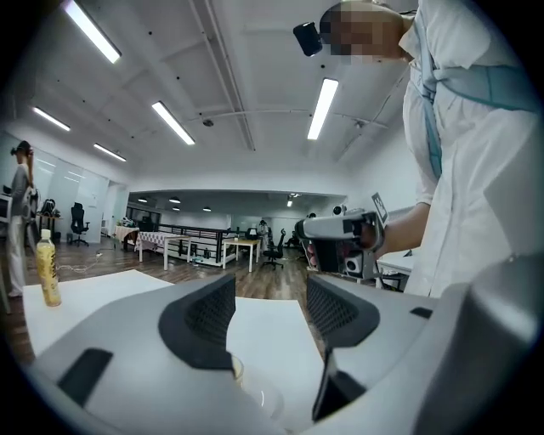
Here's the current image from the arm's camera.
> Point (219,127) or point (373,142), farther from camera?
point (219,127)
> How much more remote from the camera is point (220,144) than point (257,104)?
about 1.24m
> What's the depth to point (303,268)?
about 3.53m
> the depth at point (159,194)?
about 4.73m
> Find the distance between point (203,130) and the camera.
about 2.67m
